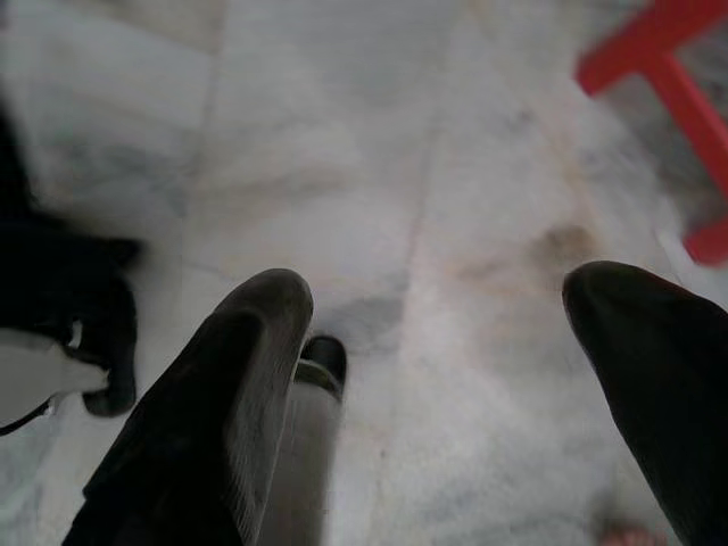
- range delta the spot at <414, 137> minus the spot at <667, 481>: 55.9 cm
- the spot at <396, 436> distance to camera: 62.3 cm
- the spot at <209, 129> depth from viewpoint: 63.7 cm
- the spot at <536, 216> z distance from camera: 62.7 cm
